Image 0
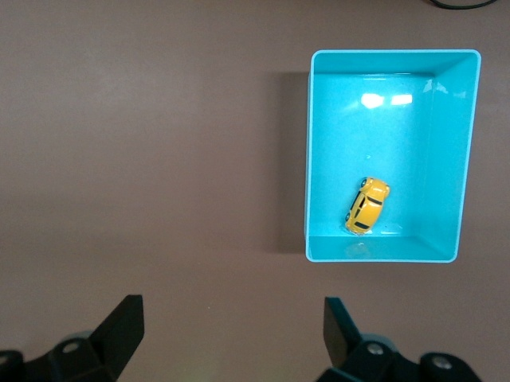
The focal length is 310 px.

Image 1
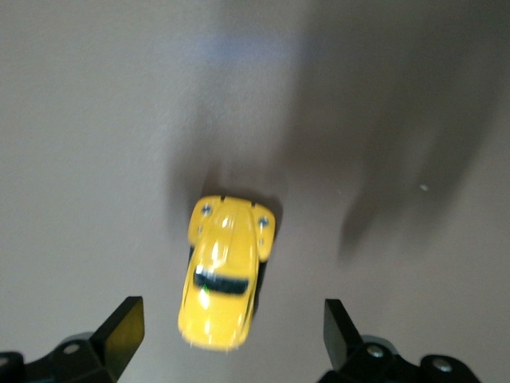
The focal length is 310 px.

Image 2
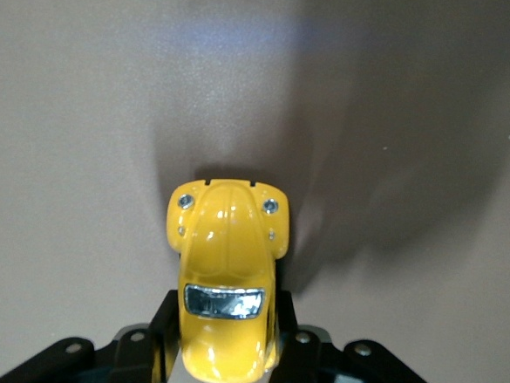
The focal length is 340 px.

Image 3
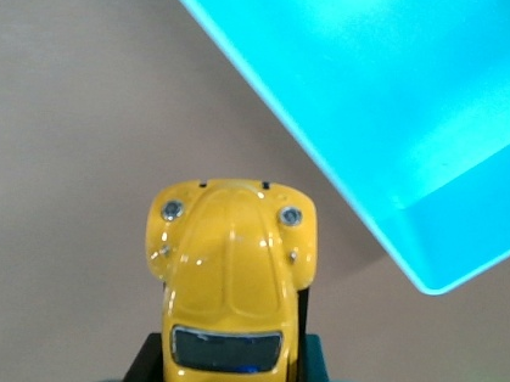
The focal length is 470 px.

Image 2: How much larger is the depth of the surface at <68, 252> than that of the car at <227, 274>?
5.2 cm
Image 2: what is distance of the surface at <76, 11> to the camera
12.1 cm
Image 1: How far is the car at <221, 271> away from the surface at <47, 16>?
15.1 cm
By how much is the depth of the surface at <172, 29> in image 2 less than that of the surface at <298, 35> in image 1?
2.3 cm
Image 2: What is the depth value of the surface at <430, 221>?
14.3 cm
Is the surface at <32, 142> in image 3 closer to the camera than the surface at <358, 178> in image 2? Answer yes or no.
No
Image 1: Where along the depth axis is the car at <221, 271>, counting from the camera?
15.8 cm
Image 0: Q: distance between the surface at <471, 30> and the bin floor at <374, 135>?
23.2 cm
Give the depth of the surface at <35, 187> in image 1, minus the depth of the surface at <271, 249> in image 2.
5.3 cm
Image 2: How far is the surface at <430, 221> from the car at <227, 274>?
8.9 cm
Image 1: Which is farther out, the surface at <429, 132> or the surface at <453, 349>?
The surface at <453, 349>
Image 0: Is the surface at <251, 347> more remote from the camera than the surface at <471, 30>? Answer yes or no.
Yes
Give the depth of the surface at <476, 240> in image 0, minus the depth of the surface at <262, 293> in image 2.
45.7 cm
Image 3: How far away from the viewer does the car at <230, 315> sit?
12.2 cm
